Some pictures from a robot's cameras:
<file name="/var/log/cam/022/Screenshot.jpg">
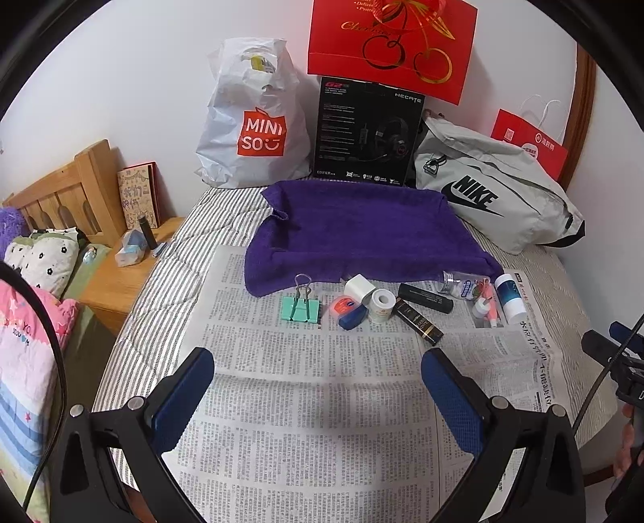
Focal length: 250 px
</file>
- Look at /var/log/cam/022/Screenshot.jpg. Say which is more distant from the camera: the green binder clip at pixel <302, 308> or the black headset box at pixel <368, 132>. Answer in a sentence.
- The black headset box lies farther out.
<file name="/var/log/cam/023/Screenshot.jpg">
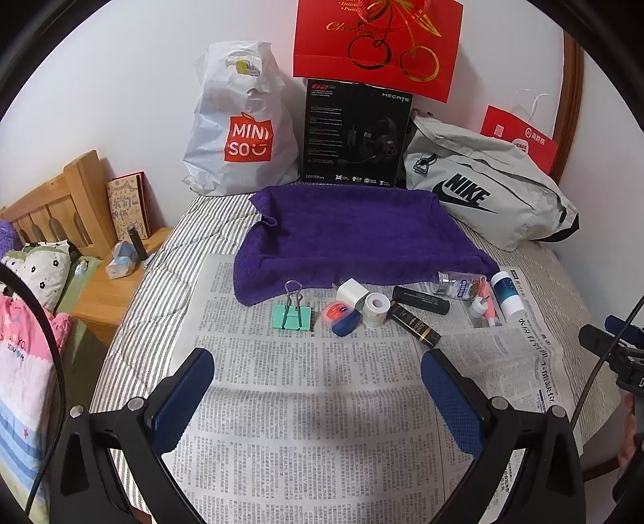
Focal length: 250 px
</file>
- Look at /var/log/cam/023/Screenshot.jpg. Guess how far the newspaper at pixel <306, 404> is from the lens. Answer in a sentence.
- It's about 0.202 metres away.
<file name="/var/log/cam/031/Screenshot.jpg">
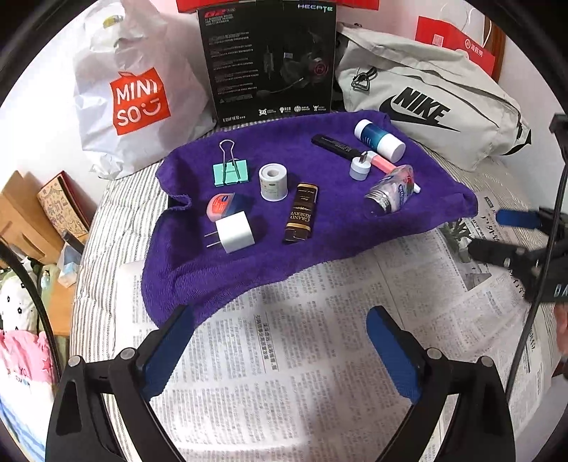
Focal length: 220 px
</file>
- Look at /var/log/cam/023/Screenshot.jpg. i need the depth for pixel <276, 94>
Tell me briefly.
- Around 0.326 metres.
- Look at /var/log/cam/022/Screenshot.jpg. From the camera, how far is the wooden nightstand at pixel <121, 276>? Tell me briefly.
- Roughly 0.515 metres.
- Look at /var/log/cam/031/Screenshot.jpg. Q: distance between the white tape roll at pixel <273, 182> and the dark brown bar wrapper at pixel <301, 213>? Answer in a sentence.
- My estimate is 0.043 metres.
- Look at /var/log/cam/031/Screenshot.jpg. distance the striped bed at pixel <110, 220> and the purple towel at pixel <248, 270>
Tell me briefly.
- Around 0.250 metres.
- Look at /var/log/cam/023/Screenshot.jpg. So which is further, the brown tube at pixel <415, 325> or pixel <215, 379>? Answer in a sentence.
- The brown tube at pixel <415, 325> sits farther back.
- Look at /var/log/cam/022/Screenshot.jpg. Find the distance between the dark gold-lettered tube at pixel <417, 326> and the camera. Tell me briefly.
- Maybe 0.271 metres.
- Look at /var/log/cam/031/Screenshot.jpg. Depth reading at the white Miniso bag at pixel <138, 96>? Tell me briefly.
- About 0.185 metres.
